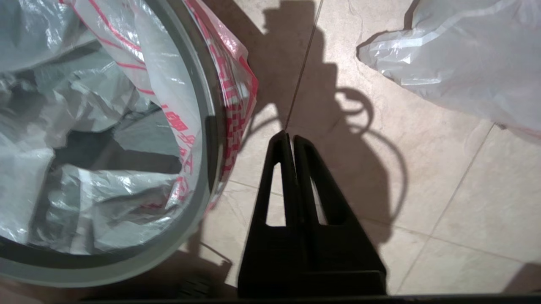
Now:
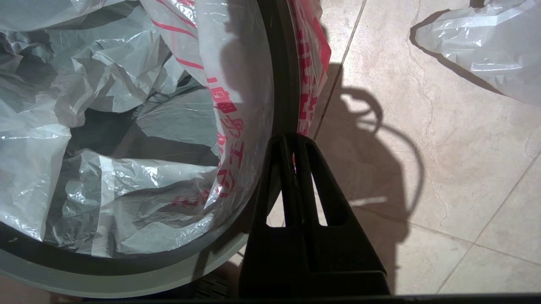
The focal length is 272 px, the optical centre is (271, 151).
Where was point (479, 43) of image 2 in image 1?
[408, 61]
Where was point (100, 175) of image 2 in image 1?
[80, 185]
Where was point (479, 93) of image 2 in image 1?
[421, 102]
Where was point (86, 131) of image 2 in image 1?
[69, 149]
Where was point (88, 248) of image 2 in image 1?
[68, 245]
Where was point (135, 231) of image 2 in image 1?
[108, 230]
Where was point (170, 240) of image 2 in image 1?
[136, 235]
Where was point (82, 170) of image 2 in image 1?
[63, 182]
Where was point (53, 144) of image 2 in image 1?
[38, 161]
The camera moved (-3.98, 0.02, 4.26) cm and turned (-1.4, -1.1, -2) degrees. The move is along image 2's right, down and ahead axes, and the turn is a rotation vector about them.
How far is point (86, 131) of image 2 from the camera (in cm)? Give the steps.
In image 1: (69, 149)
Lens distortion: small
Corrected for the turn = (69, 149) rotated by (1.4, 1.1, 2) degrees = (77, 136)
Shift in x = 77 − 86 = -9 px, too small to triangulate
Depth by eye ≈ 22.3 cm
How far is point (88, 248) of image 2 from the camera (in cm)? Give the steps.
In image 1: (68, 245)
Lens distortion: small
Corrected for the turn = (68, 245) rotated by (1.4, 1.1, 2) degrees = (75, 229)
Shift in y = 229 − 248 = -19 px
Pixels from centre = 229 − 151 = 78 px
Depth = (focal length × move down − pixels from centre × move ahead) ÷ shift = (272 × 0.02 − 78 × 4.26) ÷ (-19) = (5.44 − 332.28) ÷ (-19) = -326.84 ÷ (-19) = 17.2 cm
